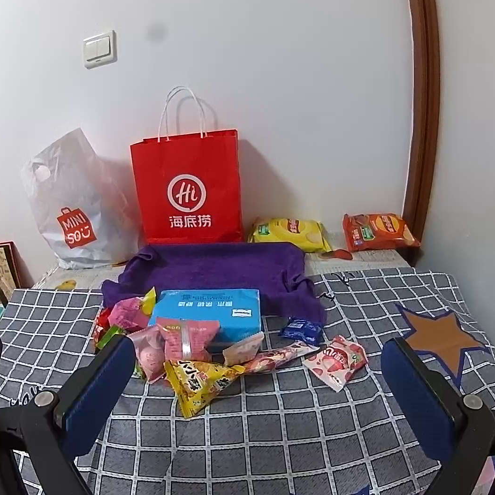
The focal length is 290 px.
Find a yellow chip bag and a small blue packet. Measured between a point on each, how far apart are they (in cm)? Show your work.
Yellow chip bag: pixel (303, 233), depth ≈ 68.4 cm
Small blue packet: pixel (303, 330), depth ≈ 41.4 cm
Difference across the image ≈ 16.7 cm
Depth difference = 68.4 - 41.4 = 27.0 cm
Total distance = √(difference across the image² + depth difference²) = √(16.7² + 27.0²) = 31.7 cm
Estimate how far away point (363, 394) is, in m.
0.314
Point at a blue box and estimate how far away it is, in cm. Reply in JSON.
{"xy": [235, 309], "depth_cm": 39.9}
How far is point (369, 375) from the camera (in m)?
0.341
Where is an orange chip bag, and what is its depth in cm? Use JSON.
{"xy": [374, 231], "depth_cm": 69.0}
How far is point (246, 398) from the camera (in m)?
0.325
